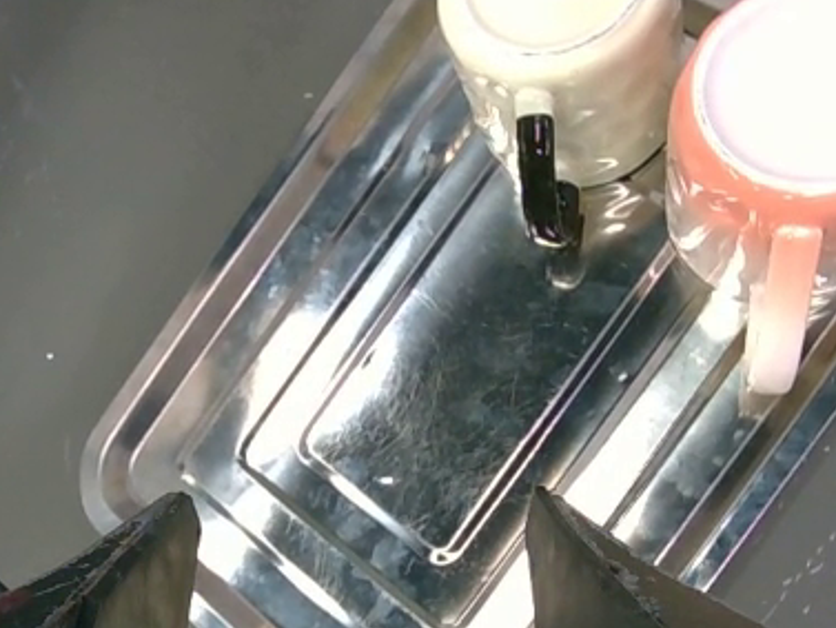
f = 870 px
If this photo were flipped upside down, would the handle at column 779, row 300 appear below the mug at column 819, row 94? no
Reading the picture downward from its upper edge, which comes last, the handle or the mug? the handle
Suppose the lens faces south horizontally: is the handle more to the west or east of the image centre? west
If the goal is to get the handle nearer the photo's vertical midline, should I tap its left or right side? right
